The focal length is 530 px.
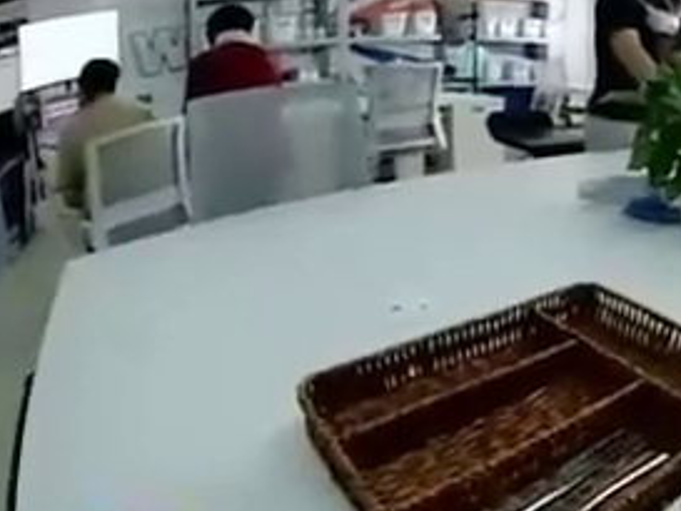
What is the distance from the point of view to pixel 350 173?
1.333m

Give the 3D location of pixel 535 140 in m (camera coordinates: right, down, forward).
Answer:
(0.780, -0.481, 2.018)

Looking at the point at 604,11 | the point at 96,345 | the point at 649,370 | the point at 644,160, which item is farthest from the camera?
the point at 604,11

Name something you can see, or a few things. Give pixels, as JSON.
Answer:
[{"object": "brown wicker tray", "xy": [345, 420]}]

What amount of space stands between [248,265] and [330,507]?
51.4cm

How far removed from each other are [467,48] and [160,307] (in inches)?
165.34

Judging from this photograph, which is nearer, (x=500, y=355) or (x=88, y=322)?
(x=500, y=355)

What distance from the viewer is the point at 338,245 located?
2.874ft

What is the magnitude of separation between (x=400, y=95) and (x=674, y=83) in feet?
8.242

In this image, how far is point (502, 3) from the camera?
552.9 cm

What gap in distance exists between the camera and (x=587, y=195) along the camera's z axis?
102.9 cm

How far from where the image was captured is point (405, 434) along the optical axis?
0.397 metres

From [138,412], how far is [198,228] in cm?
59.4

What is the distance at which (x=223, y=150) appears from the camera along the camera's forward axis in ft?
4.132

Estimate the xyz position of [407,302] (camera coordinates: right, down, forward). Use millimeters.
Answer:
(84, 60, 655)

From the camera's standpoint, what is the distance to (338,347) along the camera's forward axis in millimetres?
575

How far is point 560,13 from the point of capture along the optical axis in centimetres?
565.8
